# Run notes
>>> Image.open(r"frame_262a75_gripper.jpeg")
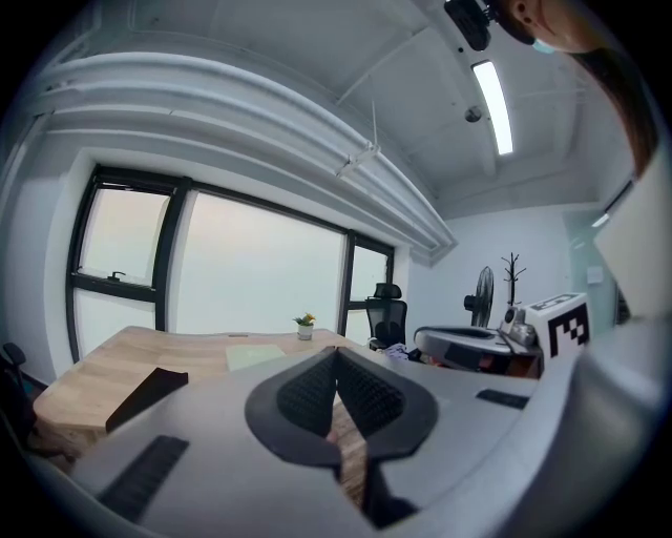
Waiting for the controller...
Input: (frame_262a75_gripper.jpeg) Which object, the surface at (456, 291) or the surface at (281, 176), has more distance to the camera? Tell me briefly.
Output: Looks like the surface at (456, 291).
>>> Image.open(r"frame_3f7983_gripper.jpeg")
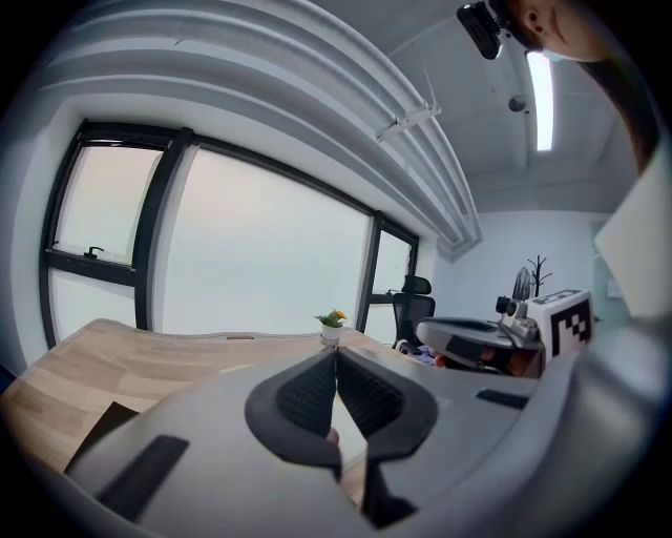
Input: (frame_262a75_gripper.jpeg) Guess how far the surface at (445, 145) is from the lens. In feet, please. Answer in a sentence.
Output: That's 5.8ft.
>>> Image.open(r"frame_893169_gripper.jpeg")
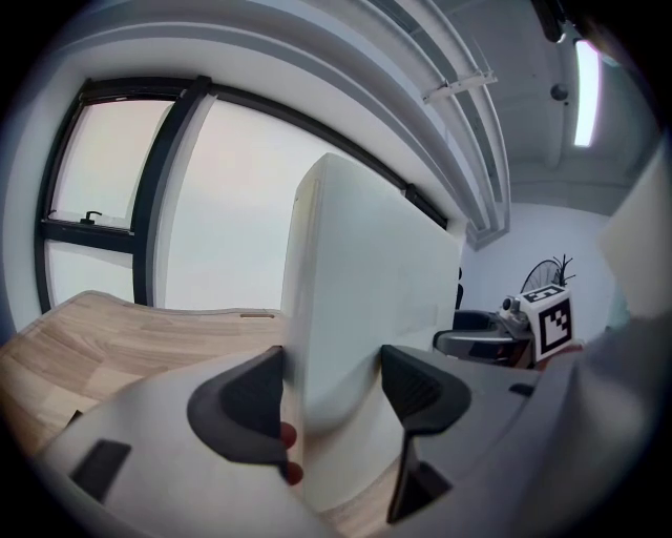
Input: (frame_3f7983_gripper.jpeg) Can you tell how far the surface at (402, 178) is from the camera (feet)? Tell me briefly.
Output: About 4.1ft.
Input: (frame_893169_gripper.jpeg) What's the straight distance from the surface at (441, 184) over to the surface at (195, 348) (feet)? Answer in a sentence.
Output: I'd say 5.7ft.
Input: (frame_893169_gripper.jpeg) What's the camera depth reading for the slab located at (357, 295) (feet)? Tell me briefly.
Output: Somewhere near 0.3ft.
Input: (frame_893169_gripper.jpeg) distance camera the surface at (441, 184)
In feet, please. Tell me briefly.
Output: Estimated at 3.6ft.
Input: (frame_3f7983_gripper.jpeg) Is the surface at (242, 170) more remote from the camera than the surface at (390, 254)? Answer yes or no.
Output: no
